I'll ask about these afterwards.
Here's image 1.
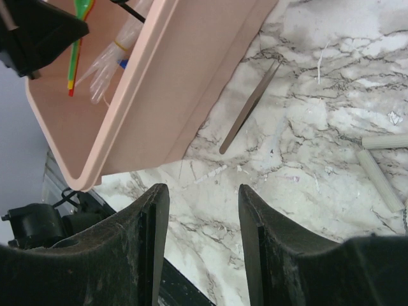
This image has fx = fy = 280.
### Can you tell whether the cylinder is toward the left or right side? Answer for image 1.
right

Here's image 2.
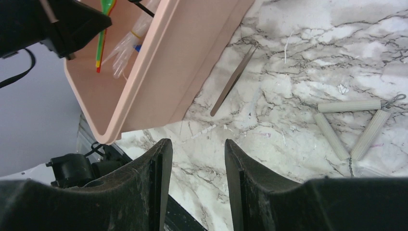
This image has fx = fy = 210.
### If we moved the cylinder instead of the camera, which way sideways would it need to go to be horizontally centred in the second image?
left

